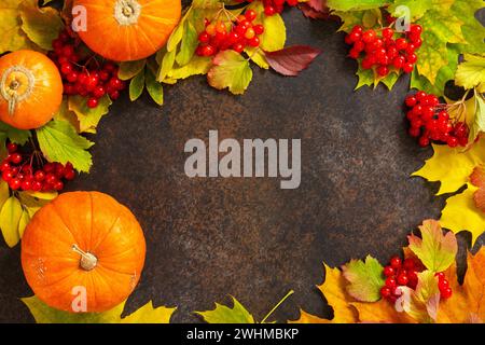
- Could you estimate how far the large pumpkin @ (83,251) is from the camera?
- 33 in
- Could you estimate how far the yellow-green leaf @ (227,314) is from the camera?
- 36 in
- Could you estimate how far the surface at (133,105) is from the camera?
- 36 in
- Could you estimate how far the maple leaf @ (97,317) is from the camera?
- 35 in
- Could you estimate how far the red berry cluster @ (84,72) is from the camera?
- 35 in
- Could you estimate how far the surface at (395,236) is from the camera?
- 36 in
